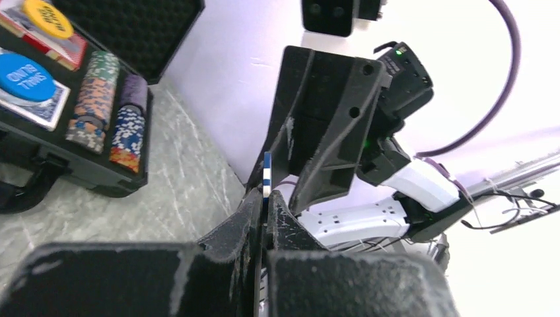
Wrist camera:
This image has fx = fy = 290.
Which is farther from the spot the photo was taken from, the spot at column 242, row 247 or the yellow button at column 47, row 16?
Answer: the yellow button at column 47, row 16
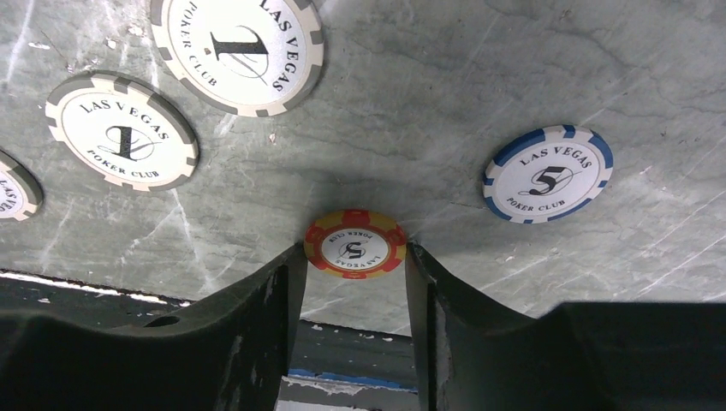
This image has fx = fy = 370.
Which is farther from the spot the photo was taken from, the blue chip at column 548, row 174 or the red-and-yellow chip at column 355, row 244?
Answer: the red-and-yellow chip
